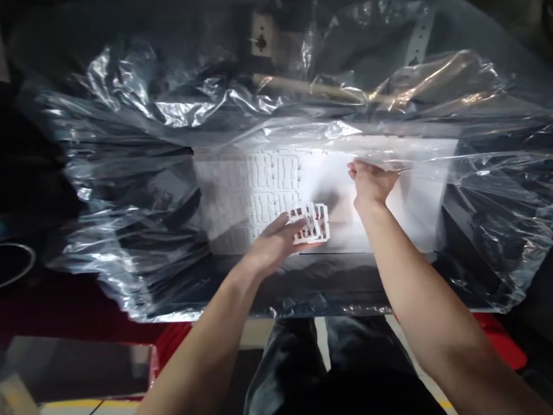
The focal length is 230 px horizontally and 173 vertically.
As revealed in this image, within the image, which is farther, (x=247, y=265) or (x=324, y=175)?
(x=324, y=175)

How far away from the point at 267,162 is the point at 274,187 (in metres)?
0.06

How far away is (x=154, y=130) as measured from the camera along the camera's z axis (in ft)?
0.96

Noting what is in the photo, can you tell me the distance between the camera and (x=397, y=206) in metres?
0.43

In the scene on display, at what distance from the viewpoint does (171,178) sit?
34.1 centimetres

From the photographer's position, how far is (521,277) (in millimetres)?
267

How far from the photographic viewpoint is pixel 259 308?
1.111 ft

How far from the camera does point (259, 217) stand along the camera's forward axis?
488 millimetres

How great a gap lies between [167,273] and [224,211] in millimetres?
176

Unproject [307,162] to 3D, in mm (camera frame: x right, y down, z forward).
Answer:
(59, -113, 432)

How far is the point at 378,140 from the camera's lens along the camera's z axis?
387 millimetres

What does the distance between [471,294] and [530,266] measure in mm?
101

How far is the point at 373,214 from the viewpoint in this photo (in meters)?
0.29

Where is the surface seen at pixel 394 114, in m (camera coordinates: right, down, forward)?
(0.120, -0.127, 0.216)

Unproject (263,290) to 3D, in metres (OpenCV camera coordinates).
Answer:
(-0.018, 0.164, 0.352)

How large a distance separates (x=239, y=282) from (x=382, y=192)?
0.829 feet

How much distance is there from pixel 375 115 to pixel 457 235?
1.101ft

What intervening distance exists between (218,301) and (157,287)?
0.12 m

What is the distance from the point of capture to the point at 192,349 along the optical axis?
0.26m
